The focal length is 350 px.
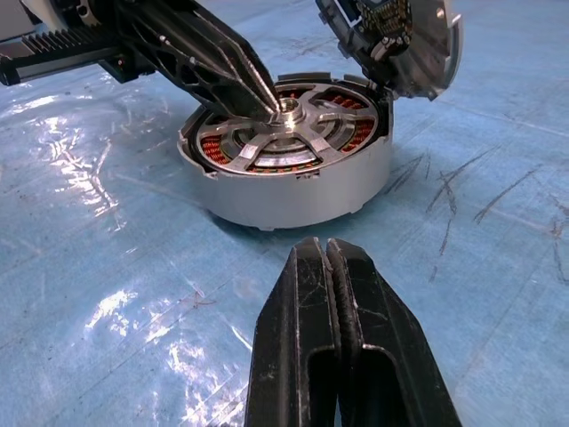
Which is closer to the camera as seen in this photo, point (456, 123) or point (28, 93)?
point (456, 123)

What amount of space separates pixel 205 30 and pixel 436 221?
0.116 metres

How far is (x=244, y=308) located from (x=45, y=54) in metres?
0.125

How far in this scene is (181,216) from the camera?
0.543 ft

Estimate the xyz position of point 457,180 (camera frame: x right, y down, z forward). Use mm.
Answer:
(78, -16, 153)

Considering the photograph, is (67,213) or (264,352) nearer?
(264,352)

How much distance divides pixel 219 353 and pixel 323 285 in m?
0.057

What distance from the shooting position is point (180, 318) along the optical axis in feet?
0.407

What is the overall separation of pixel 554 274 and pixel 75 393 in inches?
6.21

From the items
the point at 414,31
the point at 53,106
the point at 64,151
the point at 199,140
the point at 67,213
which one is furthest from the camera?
the point at 53,106

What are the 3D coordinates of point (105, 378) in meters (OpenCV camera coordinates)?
(-0.056, 0.051, 0.111)

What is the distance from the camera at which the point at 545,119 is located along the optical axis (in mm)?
178

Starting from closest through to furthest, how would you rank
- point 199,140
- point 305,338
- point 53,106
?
point 305,338, point 199,140, point 53,106

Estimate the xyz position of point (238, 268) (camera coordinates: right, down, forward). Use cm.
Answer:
(-1.6, 2.0, 13.8)

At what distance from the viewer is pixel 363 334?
61 millimetres

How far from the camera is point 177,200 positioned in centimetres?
17.5

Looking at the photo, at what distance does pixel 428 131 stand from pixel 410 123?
13 millimetres

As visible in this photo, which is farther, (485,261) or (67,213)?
(67,213)

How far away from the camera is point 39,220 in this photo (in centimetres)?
17.7

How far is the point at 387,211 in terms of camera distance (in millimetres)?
146

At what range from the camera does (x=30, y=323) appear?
0.426 ft

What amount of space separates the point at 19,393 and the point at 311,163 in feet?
0.398

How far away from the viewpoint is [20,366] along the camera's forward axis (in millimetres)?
117
